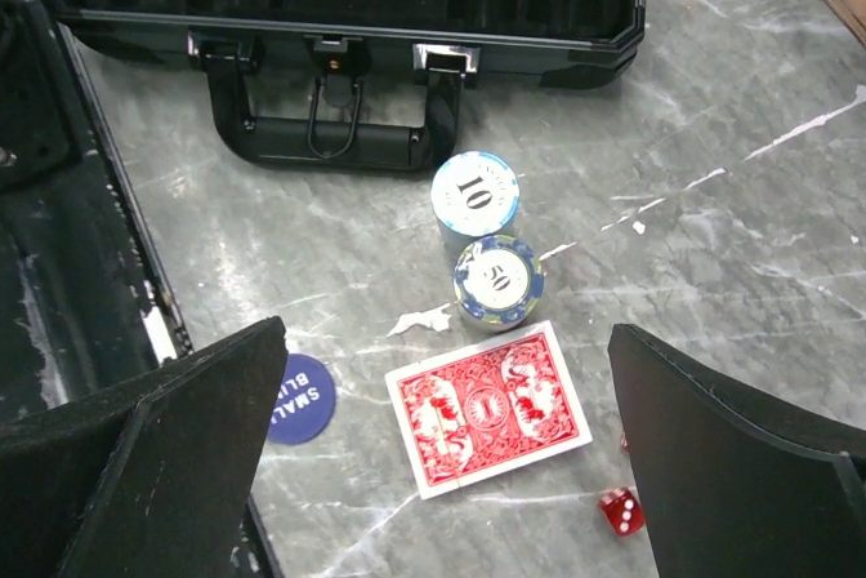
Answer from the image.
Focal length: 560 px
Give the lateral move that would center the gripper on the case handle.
Left: 77 millimetres
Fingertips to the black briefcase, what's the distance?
205 millimetres
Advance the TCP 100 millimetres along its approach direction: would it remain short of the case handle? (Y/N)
Y
